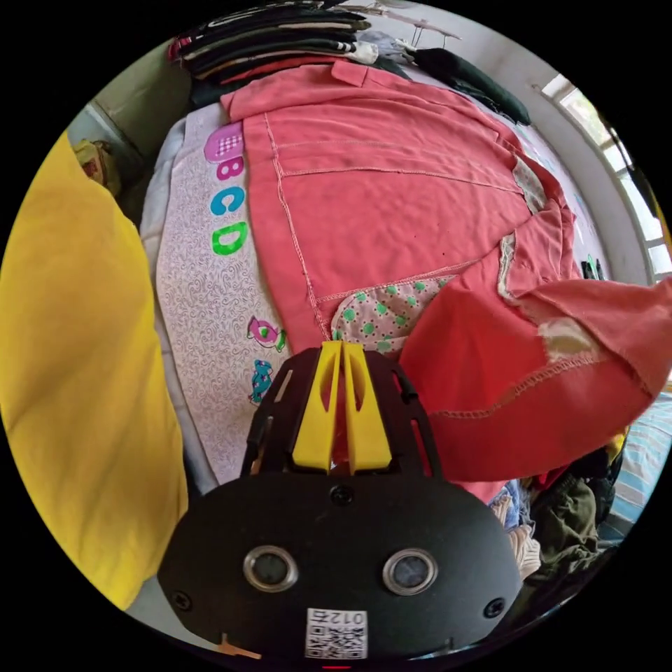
1. The spot at pixel (407, 194) and the spot at pixel (176, 383): which is further from the camera? Use a full sentence.
Between the spot at pixel (407, 194) and the spot at pixel (176, 383), the one lying at greater depth is the spot at pixel (407, 194).
2. Please compute the straight-line distance between the spot at pixel (407, 194) and the spot at pixel (491, 252). Roughly is fine. Reply in plain English.
Straight-line distance, the spot at pixel (407, 194) to the spot at pixel (491, 252): 13 centimetres.
3. The spot at pixel (267, 271) is how far from the camera? Roughly is fine. Use a full sentence.
The spot at pixel (267, 271) lies at roughly 16 centimetres from the camera.
